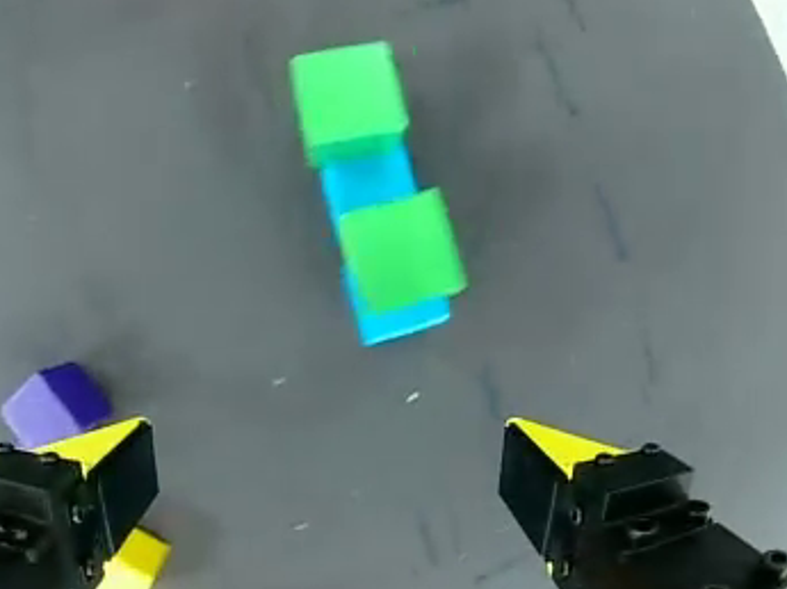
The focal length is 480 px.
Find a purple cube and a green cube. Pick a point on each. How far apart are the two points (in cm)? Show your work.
Purple cube: at (60, 405), depth: about 15.4 cm
Green cube: at (400, 245), depth: about 13.3 cm
Gap across the image: about 13.7 cm
Depth gap = 15.4 - 13.3 = 2.1 cm
Distance = sqrt(gap across the image^2 + depth gap^2) = sqrt(13.7^2 + 2.1^2) = 13.9 cm
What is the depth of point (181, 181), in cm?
19.1
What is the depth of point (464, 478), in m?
0.185
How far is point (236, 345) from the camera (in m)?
0.187
